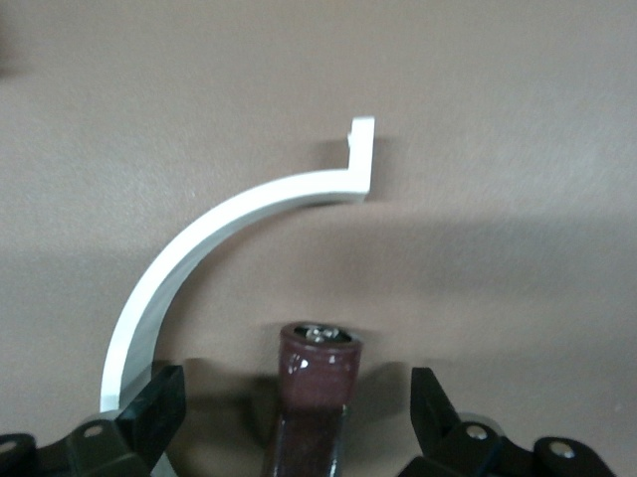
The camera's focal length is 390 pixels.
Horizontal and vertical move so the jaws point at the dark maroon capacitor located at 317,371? right 0.009 metres, up 0.023 metres
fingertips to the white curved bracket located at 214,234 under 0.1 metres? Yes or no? yes
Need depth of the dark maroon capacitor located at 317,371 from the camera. roughly 0.127 metres
